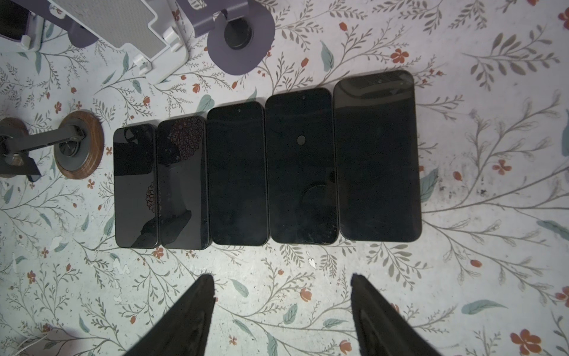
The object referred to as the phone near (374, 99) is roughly 14.7 centimeters long.
